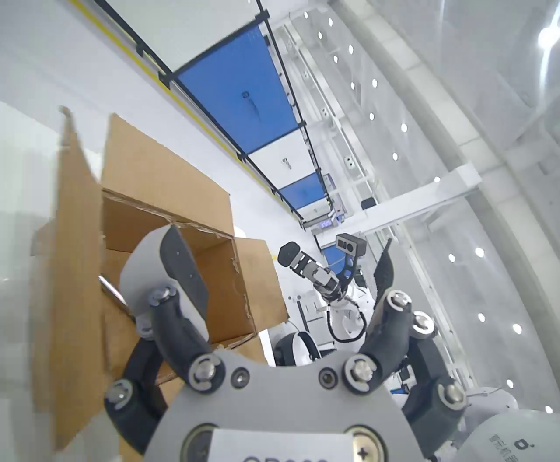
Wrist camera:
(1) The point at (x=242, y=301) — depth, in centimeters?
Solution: 47.1 centimeters
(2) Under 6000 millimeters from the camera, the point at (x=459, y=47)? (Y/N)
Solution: Y
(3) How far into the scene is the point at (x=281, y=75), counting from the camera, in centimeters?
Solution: 230.0 centimeters
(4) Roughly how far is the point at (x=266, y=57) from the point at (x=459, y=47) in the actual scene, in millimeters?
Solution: 4026 millimeters
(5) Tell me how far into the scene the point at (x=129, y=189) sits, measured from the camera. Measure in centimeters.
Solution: 28.2 centimeters
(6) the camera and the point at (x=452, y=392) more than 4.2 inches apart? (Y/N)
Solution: N
